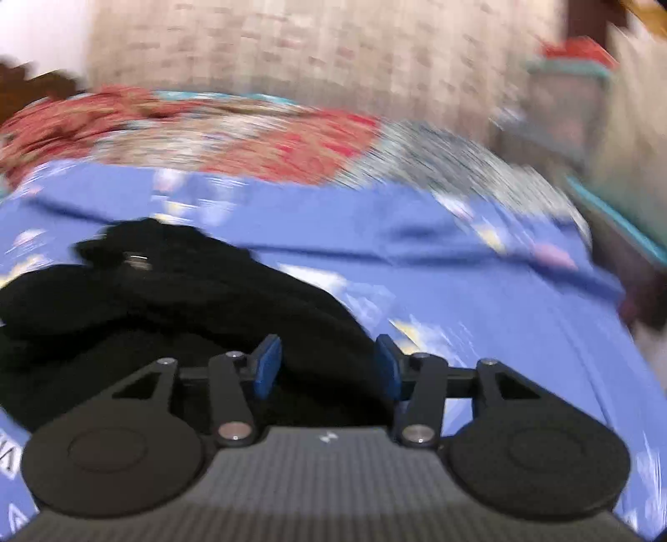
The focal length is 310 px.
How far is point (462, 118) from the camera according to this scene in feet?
3.551

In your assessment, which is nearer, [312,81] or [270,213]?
[270,213]

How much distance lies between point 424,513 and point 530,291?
46.9 centimetres

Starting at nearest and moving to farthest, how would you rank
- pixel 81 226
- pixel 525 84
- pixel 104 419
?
1. pixel 104 419
2. pixel 81 226
3. pixel 525 84

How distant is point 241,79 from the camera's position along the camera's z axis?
109.9 centimetres

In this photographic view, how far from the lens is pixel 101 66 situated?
104.3cm

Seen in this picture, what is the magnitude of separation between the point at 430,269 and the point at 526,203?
293mm

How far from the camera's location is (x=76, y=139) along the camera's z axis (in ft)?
2.354

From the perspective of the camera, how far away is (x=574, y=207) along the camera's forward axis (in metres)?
0.505

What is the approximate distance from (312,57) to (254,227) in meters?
0.951

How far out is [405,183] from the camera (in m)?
0.587

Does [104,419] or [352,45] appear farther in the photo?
[352,45]

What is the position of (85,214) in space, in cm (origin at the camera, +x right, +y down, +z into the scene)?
(-53.6, -12.4, 52.9)

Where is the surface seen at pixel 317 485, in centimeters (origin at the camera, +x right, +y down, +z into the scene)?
(-0.1, 3.6, 4.3)

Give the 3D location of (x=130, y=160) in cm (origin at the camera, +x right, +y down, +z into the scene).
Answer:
(-48.8, -27.2, 62.8)

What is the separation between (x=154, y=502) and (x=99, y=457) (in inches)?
0.67

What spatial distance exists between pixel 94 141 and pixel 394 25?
1.155 meters

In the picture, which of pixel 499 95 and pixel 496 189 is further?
pixel 499 95

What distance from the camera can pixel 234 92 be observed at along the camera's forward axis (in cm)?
113.2

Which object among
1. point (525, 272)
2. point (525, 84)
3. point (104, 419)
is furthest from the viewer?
point (525, 84)

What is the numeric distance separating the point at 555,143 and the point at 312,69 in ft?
3.068

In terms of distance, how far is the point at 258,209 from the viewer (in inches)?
20.15

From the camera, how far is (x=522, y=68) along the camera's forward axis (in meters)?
0.870
